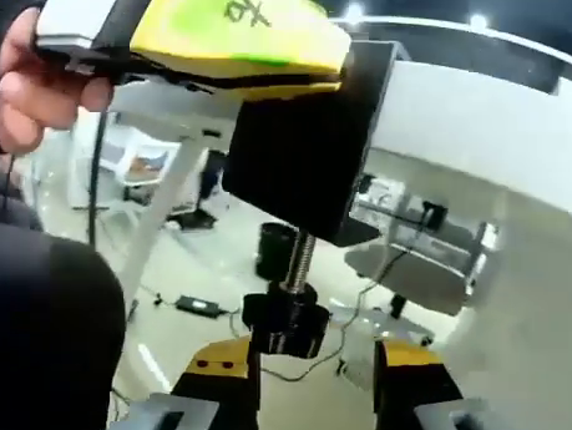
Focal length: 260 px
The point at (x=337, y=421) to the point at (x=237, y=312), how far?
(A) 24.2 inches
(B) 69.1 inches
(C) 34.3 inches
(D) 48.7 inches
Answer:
A
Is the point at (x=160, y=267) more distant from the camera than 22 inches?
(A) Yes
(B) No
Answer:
A
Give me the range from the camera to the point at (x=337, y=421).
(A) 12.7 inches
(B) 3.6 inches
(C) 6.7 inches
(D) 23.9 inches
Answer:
D
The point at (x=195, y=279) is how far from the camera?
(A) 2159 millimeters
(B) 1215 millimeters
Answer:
B
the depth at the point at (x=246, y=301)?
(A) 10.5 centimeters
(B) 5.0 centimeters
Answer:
A
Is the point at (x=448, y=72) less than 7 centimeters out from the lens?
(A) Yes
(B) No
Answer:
A
